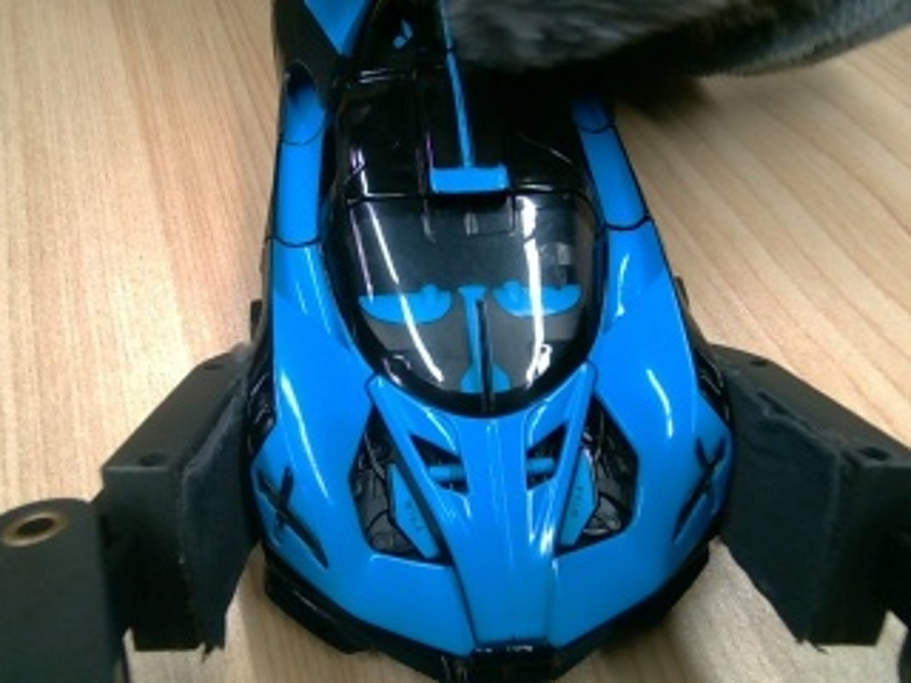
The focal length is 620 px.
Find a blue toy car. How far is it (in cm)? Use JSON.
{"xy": [488, 439], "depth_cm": 7.2}
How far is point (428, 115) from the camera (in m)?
0.086
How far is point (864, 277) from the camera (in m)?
0.125
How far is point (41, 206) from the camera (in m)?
0.135
